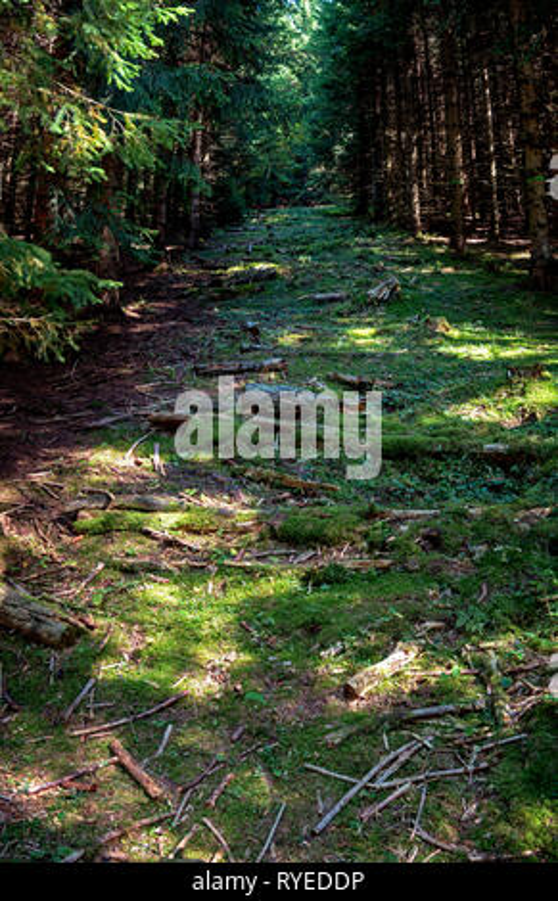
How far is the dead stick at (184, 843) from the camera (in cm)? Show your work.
Endpoints: (198, 825), (170, 859)
True span: about 23.2 cm
Span in the image = sqrt((198 - 170)^2 + (859 - 825)^2) = 44 px
Focal length: about 580 px
Depth = focal length * true span / span in the image = 580 * 23.2 / 44 = 305.8 cm
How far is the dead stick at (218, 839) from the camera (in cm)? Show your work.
Endpoints: (204, 816), (234, 860)
True span: about 28.2 cm
Span in the image = sqrt((234 - 204)^2 + (860 - 816)^2) = 53 px
Depth = focal length * true span / span in the image = 580 * 28.2 / 53 = 308.6 cm
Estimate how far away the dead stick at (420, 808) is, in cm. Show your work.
Endpoints: (425, 785), (413, 838)
True span: about 29.8 cm
Span in the image = sqrt((425 - 413)^2 + (838 - 785)^2) = 54 px
Depth = focal length * true span / span in the image = 580 * 29.8 / 54 = 320.1 cm
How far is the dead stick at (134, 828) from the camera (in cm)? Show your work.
Endpoints: (96, 844), (172, 812)
True span: about 44.1 cm
Span in the image = sqrt((172 - 96)^2 + (844 - 812)^2) = 82 px
Depth = focal length * true span / span in the image = 580 * 44.1 / 82 = 311.9 cm
